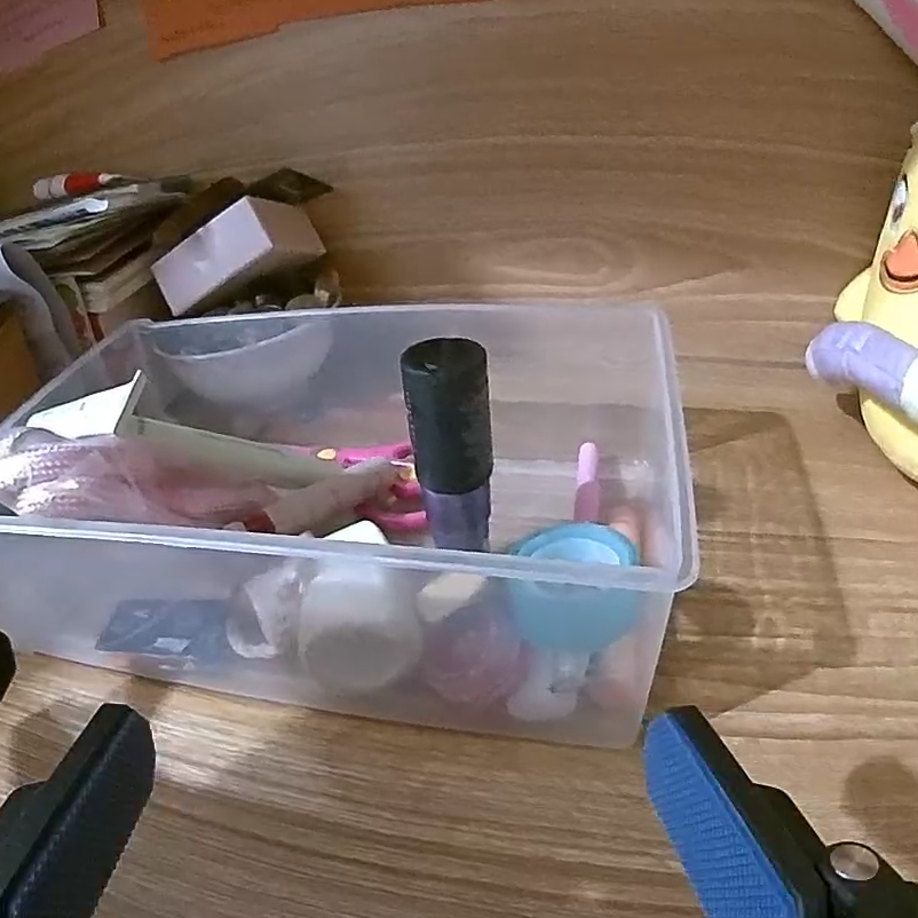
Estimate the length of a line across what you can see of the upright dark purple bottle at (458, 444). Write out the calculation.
True size ~ 2.4 cm
Edge pixels: (413, 448), (491, 442)
Apparent size = sqrt((491 - 413)**2 + (448 - 442)**2) = 78 px
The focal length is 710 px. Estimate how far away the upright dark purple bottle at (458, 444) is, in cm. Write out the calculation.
Distance = focal length * true size / apparent size = 710 * 2.4 / 78 = 21.8 cm
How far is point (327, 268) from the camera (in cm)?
40.4
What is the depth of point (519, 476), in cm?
30.9
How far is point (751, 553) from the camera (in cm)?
24.9
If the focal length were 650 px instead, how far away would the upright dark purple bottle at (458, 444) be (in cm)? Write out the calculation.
Distance = focal length * true size / apparent size = 650 * 2.4 / 78 = 20.0 cm
